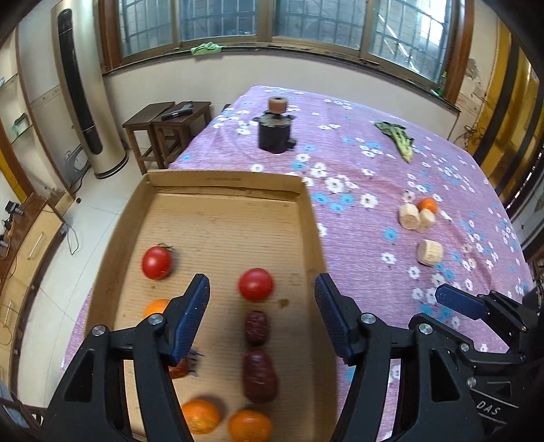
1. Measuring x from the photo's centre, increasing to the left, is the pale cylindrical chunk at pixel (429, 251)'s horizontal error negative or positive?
negative
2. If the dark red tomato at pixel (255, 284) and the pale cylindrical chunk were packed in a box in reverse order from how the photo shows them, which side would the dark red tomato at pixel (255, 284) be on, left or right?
right
